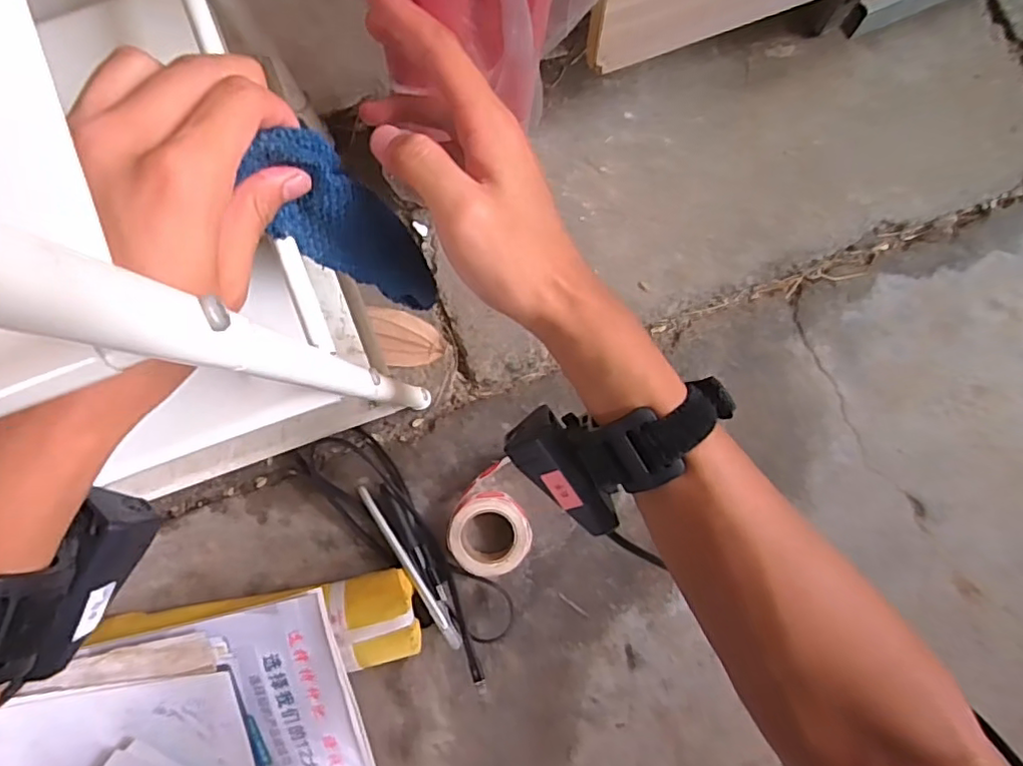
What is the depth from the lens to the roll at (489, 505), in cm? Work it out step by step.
Edges: (493, 462), (492, 578)
Real span across the view ≈ 9.3 cm
Span in pixels = √((493 − 492)² + (578 − 462)²) = 116 px
Focal length ≈ 610 px
Depth = focal length × real span ÷ span in pixels = 610 × 9.3 ÷ 116 = 48.9 cm
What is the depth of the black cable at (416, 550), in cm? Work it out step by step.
Edges: (324, 438), (495, 642)
Real span across the view ≈ 21.4 cm
Span in pixels = √((495 − 324)² + (642 − 438)²) = 266 px
Depth = focal length × real span ÷ span in pixels = 610 × 21.4 ÷ 266 = 49.1 cm
